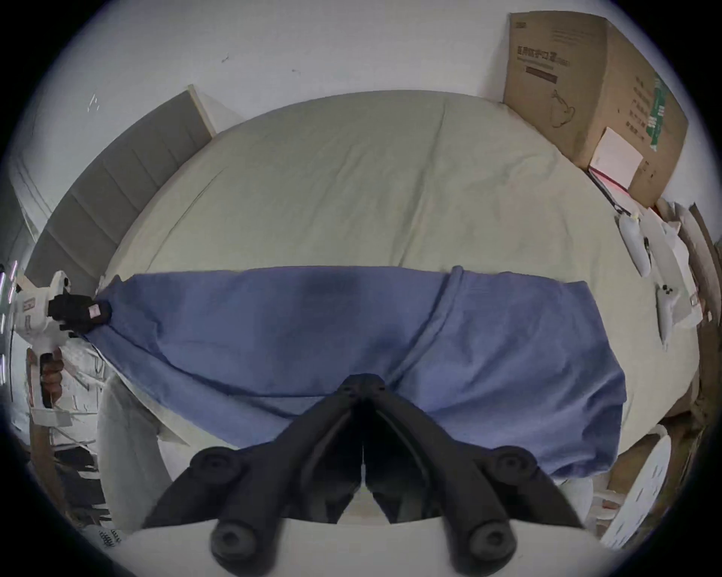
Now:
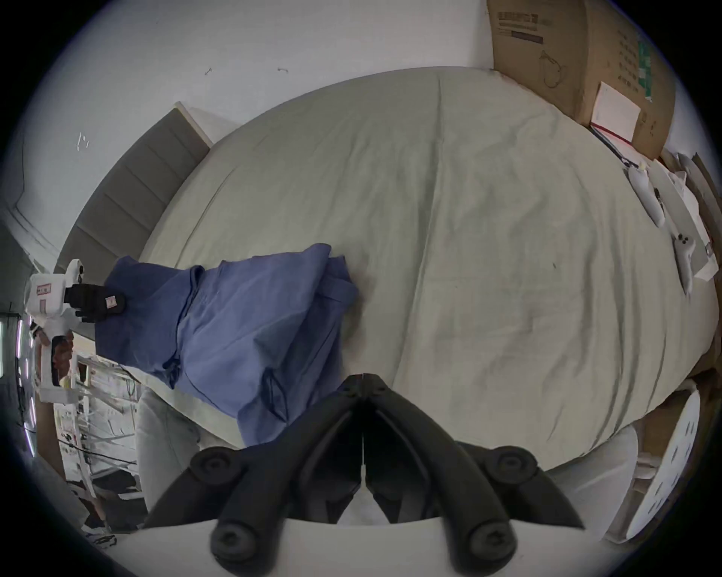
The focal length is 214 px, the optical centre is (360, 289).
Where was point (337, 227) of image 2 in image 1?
[312, 244]
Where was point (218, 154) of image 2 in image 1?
[217, 145]
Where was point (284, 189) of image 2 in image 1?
[270, 196]
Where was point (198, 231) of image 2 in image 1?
[182, 223]
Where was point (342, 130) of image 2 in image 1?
[337, 144]
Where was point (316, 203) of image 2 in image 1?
[297, 216]
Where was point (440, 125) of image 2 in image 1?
[434, 153]
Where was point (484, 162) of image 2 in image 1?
[470, 197]
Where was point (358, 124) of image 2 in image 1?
[354, 140]
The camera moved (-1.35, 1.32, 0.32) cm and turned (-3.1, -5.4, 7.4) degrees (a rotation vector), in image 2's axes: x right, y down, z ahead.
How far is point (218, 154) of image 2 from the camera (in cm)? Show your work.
In image 1: (217, 145)
Lens distortion: too large to triangulate
Depth: about 63.4 cm
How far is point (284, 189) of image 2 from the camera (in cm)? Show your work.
In image 1: (270, 196)
Lens distortion: too large to triangulate
Depth: about 30.0 cm
